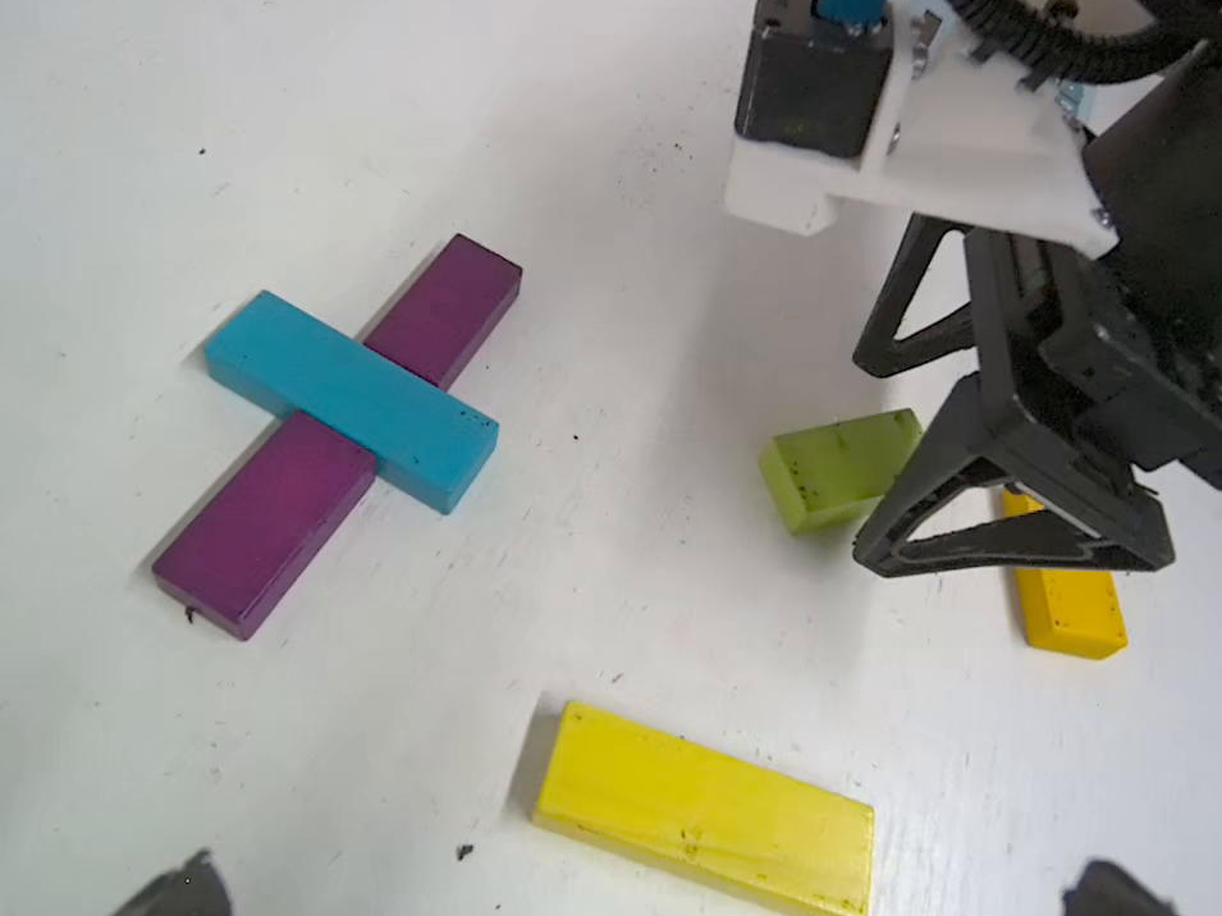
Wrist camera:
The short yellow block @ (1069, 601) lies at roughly 28.9 centimeters from the camera.
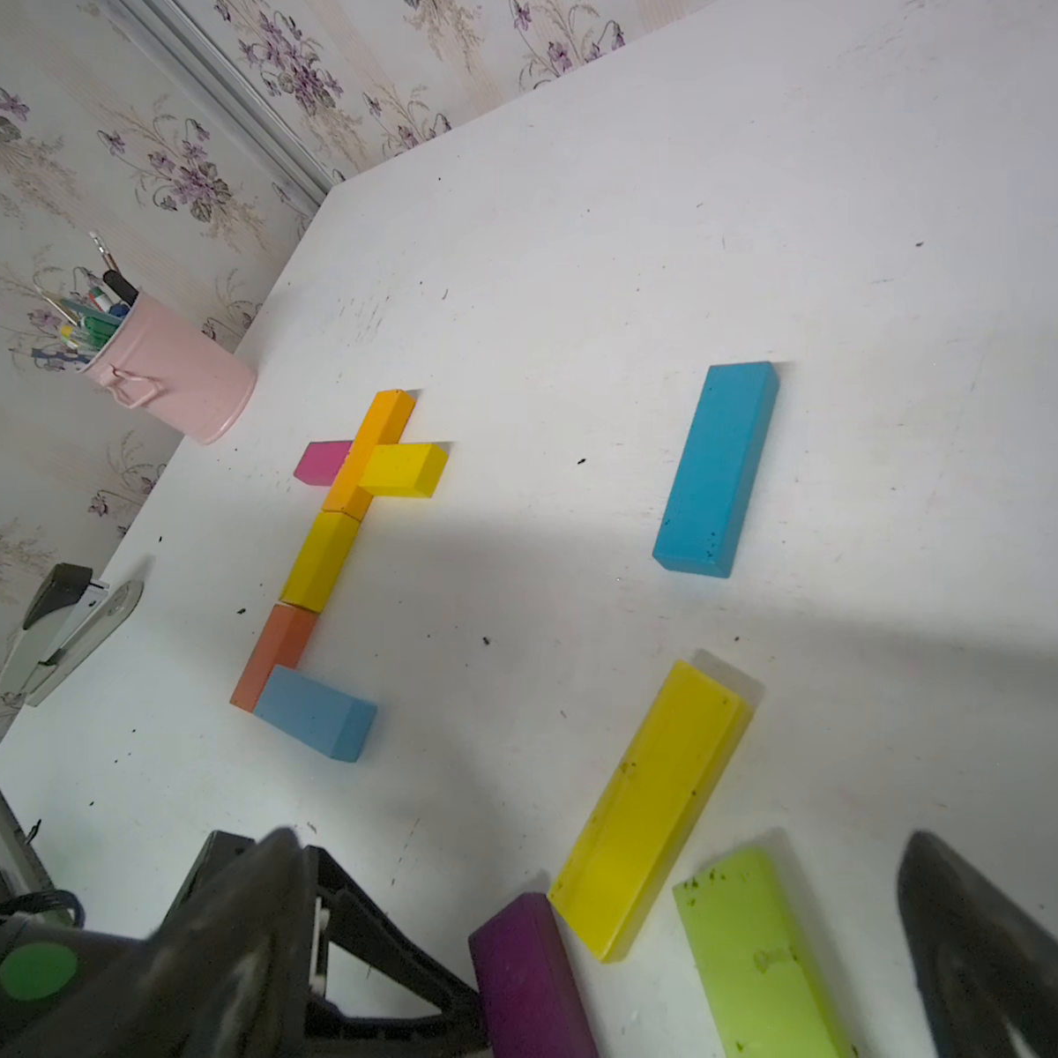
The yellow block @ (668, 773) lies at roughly 20.3 centimeters from the camera.
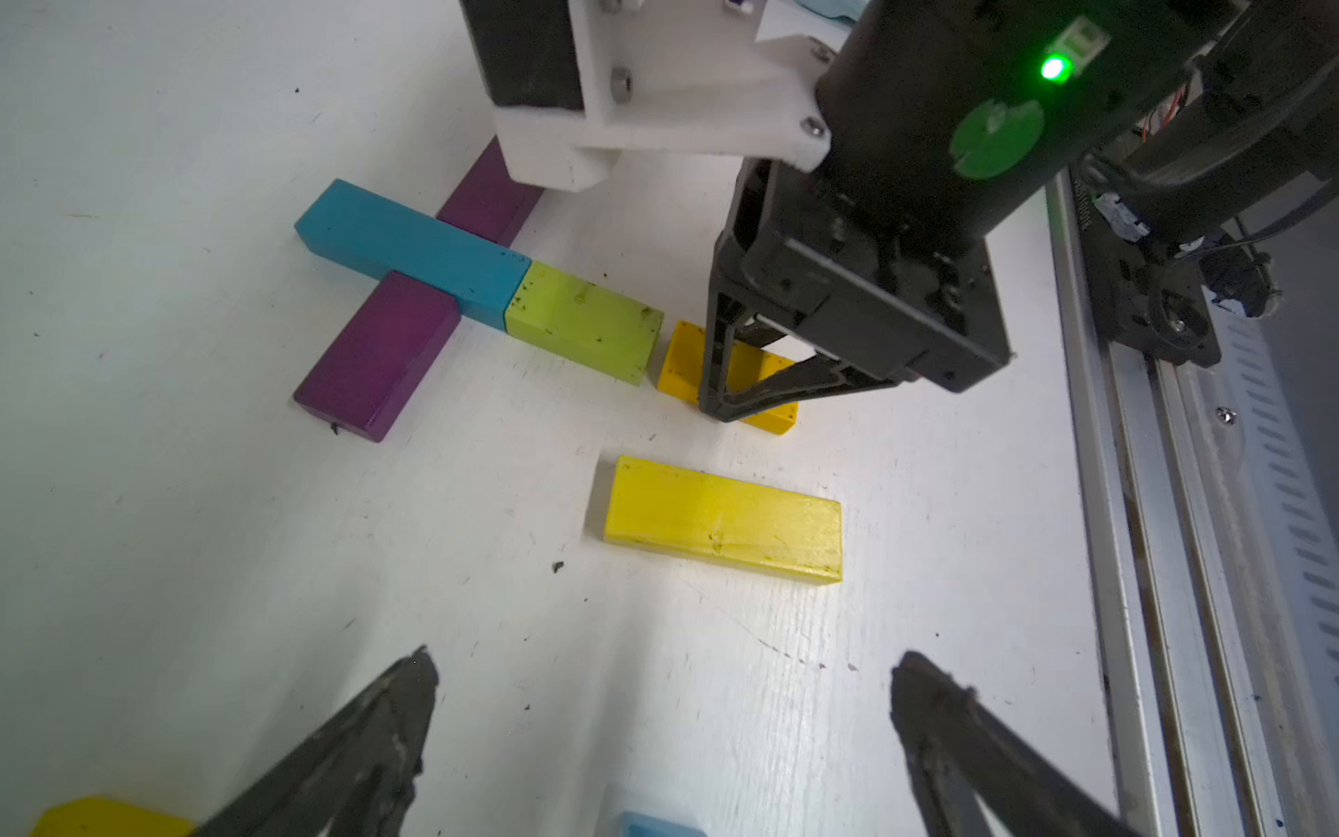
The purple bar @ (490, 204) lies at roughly 21.3 centimeters from the camera.
